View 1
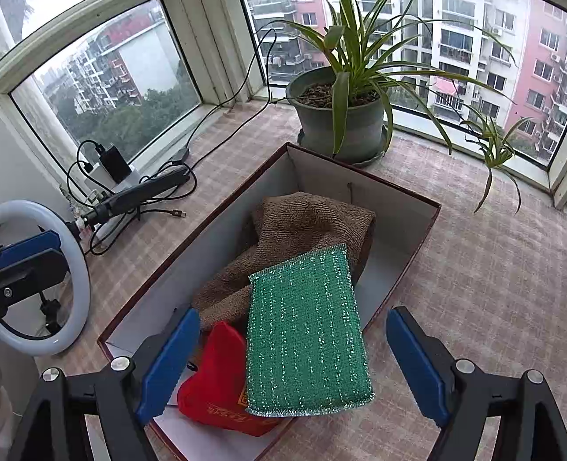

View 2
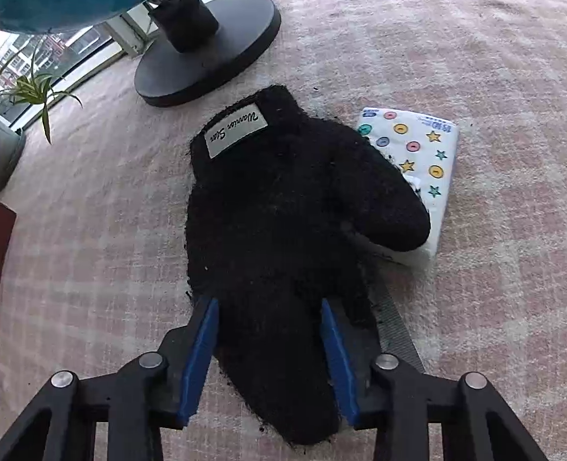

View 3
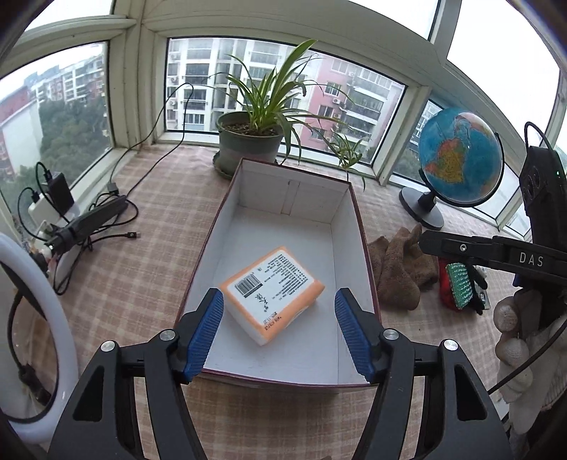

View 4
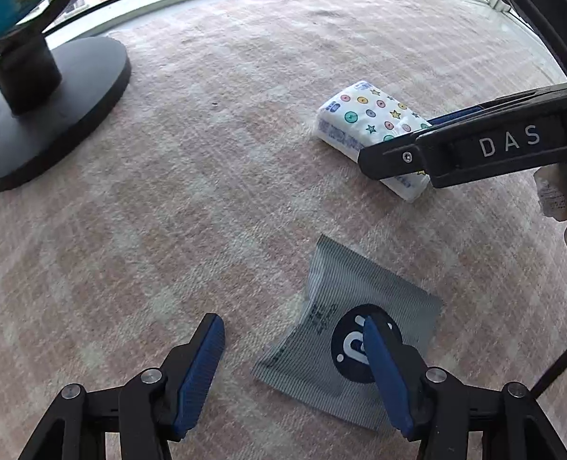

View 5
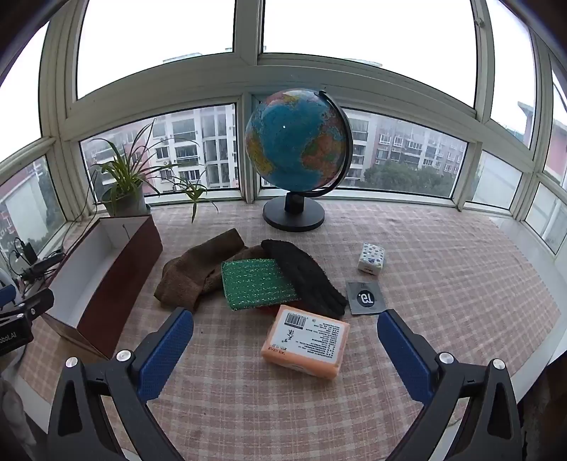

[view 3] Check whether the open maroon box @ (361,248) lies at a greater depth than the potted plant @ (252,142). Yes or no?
No
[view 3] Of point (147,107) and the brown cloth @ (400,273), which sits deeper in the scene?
It's point (147,107).
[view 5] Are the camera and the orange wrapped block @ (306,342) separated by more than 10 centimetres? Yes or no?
Yes
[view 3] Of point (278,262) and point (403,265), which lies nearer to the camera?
Point (278,262), I think.
